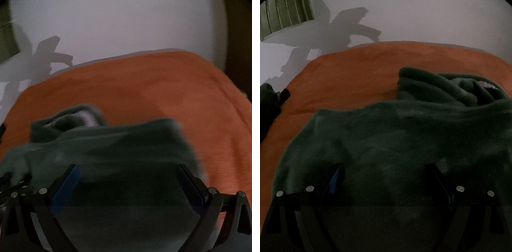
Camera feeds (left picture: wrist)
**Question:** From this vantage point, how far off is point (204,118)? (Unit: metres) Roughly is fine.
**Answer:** 0.24 metres

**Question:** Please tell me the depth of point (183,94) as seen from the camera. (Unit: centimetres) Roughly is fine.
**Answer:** 31 centimetres

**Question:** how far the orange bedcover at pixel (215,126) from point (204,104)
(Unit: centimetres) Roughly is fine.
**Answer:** 8 centimetres

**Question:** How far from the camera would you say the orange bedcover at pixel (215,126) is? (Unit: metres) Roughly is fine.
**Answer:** 0.21 metres

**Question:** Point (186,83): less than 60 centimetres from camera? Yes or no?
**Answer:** Yes

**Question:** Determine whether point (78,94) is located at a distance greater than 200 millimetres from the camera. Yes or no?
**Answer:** Yes

